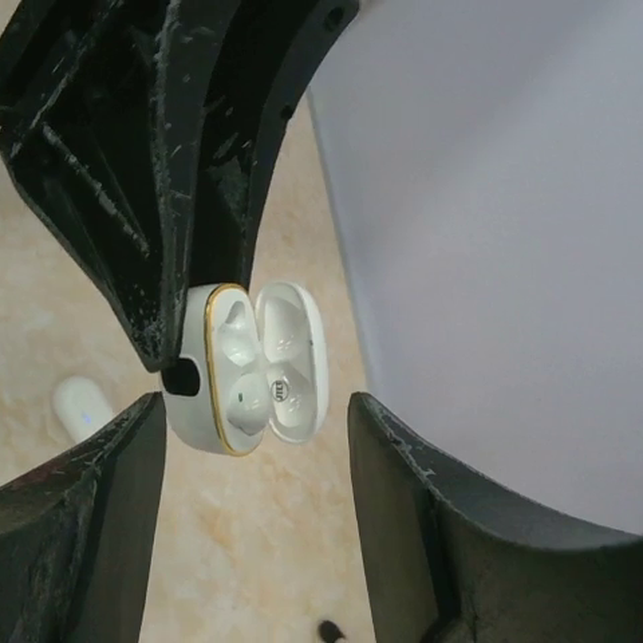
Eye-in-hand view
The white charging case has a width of 5.1 cm.
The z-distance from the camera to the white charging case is 17.2 cm.
